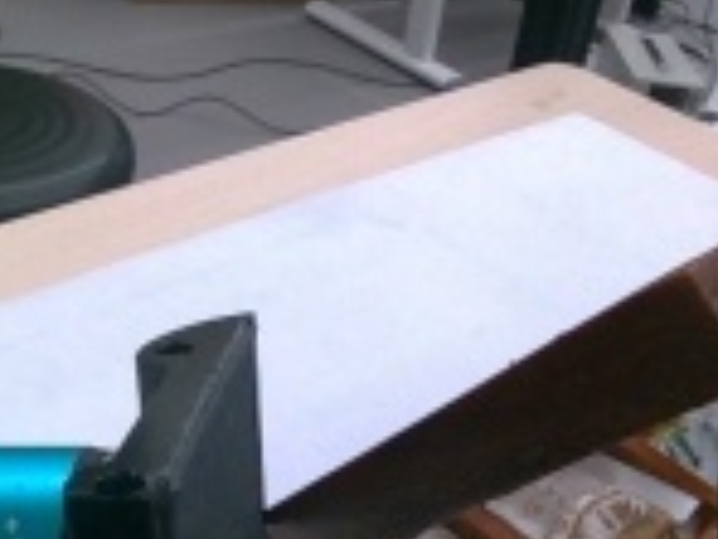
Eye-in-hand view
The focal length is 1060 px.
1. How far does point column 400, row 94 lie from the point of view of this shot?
Maybe 90.1 inches.
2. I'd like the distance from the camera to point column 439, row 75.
About 92.9 inches from the camera.
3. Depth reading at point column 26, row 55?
Estimated at 85.4 inches.
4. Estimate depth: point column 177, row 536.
The depth is 3.2 inches.
